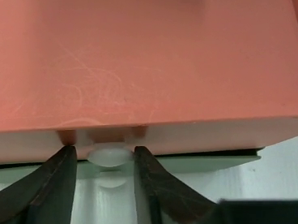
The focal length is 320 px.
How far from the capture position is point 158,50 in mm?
122

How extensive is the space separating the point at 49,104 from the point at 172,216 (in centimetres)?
6.5

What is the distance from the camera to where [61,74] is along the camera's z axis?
0.373ft

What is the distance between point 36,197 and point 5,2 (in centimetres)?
7.9

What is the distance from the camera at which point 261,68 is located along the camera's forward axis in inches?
4.90

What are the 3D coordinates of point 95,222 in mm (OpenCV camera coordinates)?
(-40, 83, 232)

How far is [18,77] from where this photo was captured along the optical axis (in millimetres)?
111

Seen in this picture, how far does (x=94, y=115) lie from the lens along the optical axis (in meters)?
0.110

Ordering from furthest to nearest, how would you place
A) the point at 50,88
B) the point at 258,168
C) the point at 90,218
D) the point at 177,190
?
the point at 258,168
the point at 90,218
the point at 50,88
the point at 177,190

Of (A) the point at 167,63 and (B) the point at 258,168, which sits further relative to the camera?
(B) the point at 258,168

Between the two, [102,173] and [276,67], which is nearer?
[276,67]

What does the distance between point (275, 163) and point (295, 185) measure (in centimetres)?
2.2

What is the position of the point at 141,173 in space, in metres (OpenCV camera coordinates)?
(-0.003, 0.022, 0.113)

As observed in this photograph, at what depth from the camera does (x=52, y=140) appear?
124 mm

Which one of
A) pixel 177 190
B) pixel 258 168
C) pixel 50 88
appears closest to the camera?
pixel 177 190

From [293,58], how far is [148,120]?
6.2cm

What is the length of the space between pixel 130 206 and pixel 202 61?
151 millimetres

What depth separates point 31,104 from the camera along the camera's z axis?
109 millimetres

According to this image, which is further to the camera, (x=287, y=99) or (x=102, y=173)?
(x=102, y=173)

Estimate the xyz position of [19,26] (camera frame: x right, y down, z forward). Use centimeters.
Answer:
(-4.9, -3.3, 11.6)

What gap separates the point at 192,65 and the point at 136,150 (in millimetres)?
42

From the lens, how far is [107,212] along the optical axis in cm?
23.5

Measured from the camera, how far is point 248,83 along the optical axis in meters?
0.122
